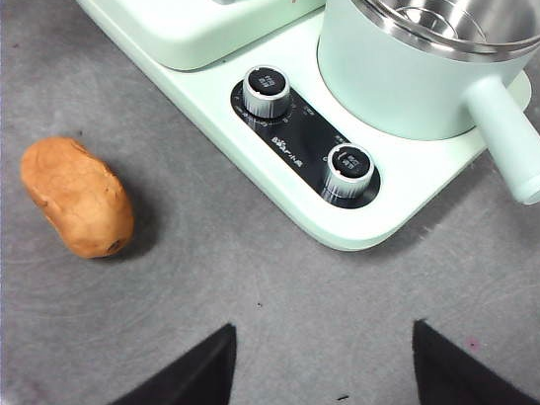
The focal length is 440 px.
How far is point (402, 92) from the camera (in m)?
0.30
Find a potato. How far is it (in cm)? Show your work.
Position in the image: (71, 185)
Endpoints: (39, 141), (119, 249)
Apparent size = √((119 - 39)² + (249 - 141)²) = 134 px
Physical size ≈ 9.0 cm
Depth = focal length · physical size / apparent size = 440 · 9.0 / 134 = 29.6 cm
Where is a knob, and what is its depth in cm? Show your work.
Position in the image: (267, 84)
Endpoints: (266, 66), (266, 118)
Apparent size = 118 - 66 = 52 px
Physical size ≈ 3.6 cm
Depth = focal length · physical size / apparent size = 440 · 3.6 / 52 = 30.5 cm
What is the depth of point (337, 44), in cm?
31.6
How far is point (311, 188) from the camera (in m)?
0.31
